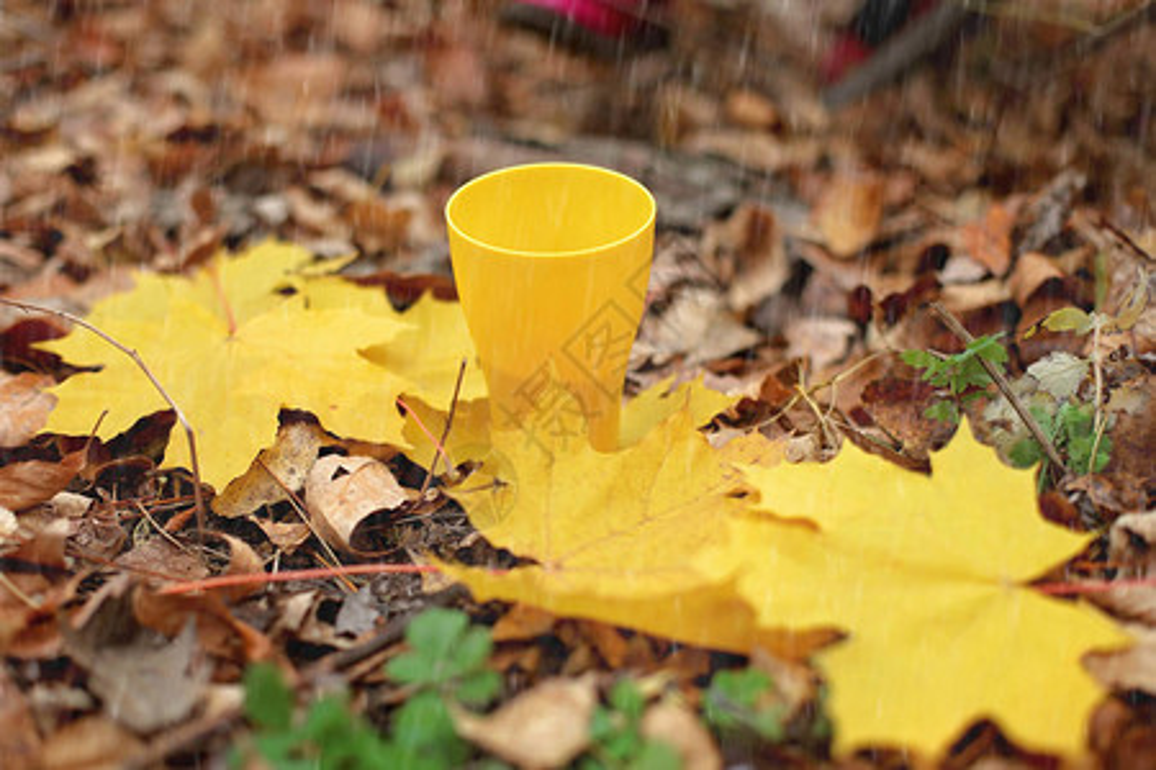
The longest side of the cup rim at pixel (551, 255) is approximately 3.2 inches.
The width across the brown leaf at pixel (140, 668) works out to 1.8 inches.
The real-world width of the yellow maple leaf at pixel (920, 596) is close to 5.1 inches.
